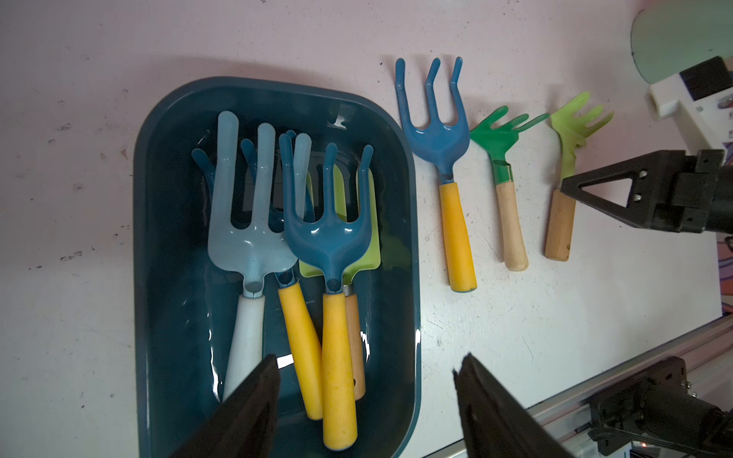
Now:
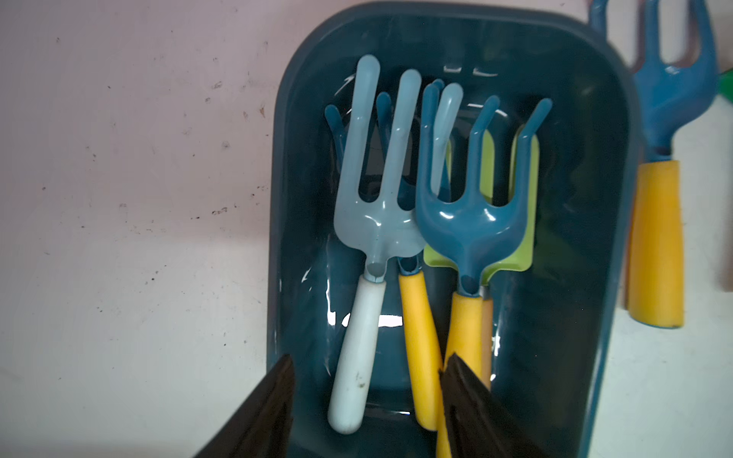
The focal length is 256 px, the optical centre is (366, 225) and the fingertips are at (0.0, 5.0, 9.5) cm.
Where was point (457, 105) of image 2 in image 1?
[308, 149]
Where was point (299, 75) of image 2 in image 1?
[161, 124]
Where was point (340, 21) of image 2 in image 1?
[197, 86]
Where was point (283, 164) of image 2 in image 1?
[147, 201]
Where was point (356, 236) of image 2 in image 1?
[232, 259]
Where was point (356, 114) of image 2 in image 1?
[222, 156]
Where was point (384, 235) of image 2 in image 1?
[260, 255]
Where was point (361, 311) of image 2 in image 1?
[243, 325]
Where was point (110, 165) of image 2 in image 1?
out of view
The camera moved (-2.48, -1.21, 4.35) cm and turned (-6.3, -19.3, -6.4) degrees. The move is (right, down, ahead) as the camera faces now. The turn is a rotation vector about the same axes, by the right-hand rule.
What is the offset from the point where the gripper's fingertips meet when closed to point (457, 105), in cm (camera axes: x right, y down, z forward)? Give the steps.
Same point in image 1: (308, 149)
Lens distortion: small
With the camera's turn undone = (308, 149) rotated by (6.3, 19.3, 6.4) degrees = (405, 117)
Disparity in x = 405 - 457 = -52 px
Pixels from centre = 405 - 366 = 39 px
Depth = (focal length * move right - pixels from centre * move ahead) / disparity = (256 * (-2.48) - 39 * 4.35) / (-52) = (-634.88 - 169.65) / (-52) = -804.53 / (-52) = 15.5 cm
Right of the camera ~ 5.5 cm
Down from the camera ~ -6.8 cm
Offset = (right, down, depth) - fingertips = (5.5, -6.8, 15.5) - (0.0, 5.0, 9.5) = (5.5, -11.8, 6.0) cm
Between the fingers? no
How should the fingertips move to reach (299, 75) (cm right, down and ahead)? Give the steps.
Same point in image 1: (161, 124)
Lens distortion: small, but non-square pixels can throw off triangulation
Estimated depth ~ 12.3 cm
Right of the camera ~ -3.2 cm
Down from the camera ~ -6.7 cm
Offset = (right, down, depth) - fingertips = (-3.2, -6.7, 12.3) - (0.0, 5.0, 9.5) = (-3.2, -11.7, 2.8) cm
Between the fingers? no
